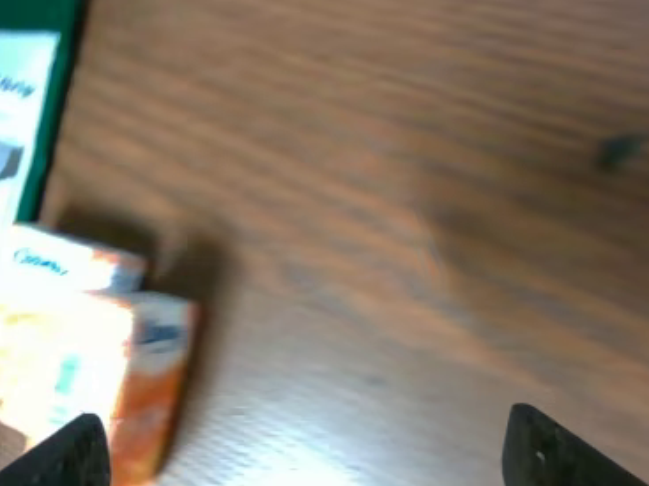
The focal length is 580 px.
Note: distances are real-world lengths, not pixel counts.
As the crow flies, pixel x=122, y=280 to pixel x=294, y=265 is 66 mm.
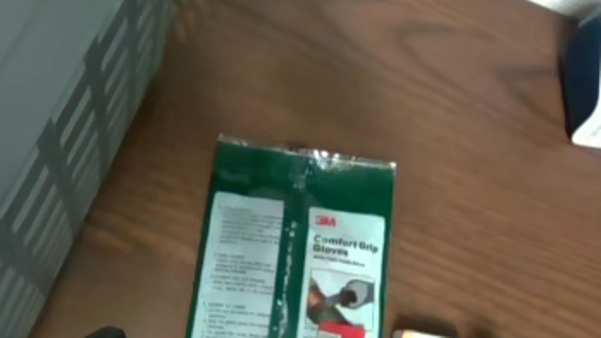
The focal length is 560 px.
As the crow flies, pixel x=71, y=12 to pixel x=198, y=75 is 224 mm.
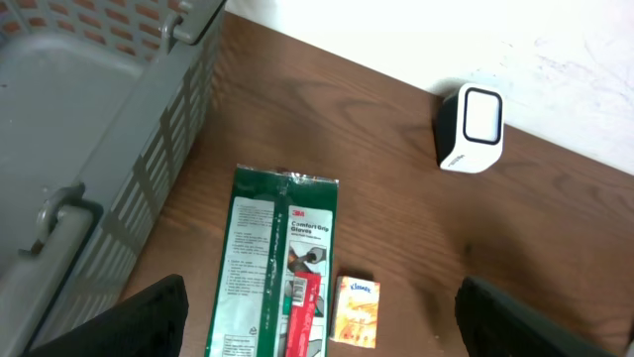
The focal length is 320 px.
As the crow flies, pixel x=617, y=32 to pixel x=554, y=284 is 377 mm.
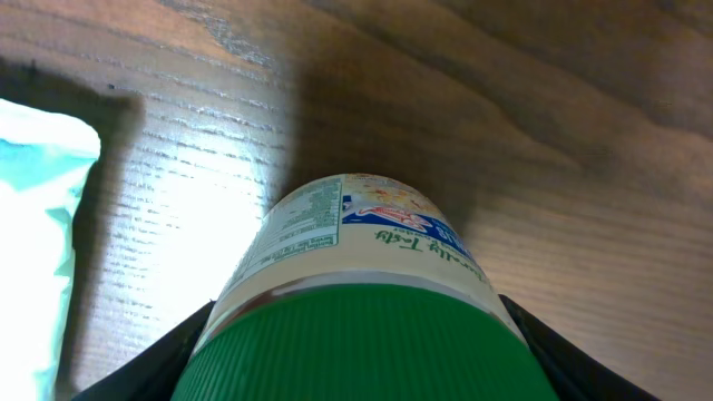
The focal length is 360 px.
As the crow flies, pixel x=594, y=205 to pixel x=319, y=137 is 94 mm.
